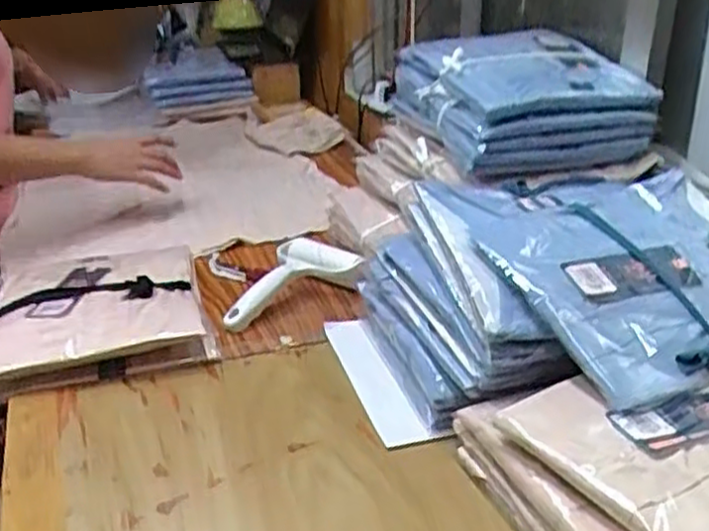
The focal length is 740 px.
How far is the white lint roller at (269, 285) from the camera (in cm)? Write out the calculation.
Edges: (225, 313), (364, 262)
Real size ≈ 17.4 cm
Size in pixels = √((364 - 225)² + (313 - 262)²) = 148 px
Depth = focal length × real size / size in pixels = 740 × 17.4 / 148 = 87.0 cm
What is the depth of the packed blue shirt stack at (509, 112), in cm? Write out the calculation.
Edges: (401, 117), (661, 90)
Real size ≈ 31.9 cm
Size in pixels = √((661 - 401)² + (117 - 90)²) = 261 px
Depth = focal length × real size / size in pixels = 740 × 31.9 / 261 = 90.4 cm
